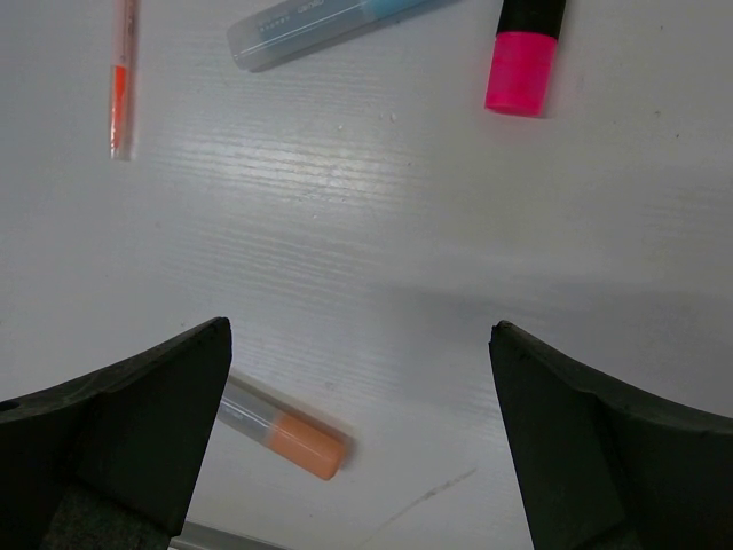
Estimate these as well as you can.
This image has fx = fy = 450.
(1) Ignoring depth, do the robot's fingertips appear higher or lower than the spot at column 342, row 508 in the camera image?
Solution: Higher
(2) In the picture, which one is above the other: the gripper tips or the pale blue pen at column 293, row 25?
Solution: The pale blue pen at column 293, row 25
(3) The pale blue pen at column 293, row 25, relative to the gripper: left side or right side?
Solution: left
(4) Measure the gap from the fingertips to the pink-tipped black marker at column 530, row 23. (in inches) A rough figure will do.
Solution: 6
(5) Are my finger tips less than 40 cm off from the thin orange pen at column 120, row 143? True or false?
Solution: True
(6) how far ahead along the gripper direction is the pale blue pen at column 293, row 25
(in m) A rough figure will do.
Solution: 0.16
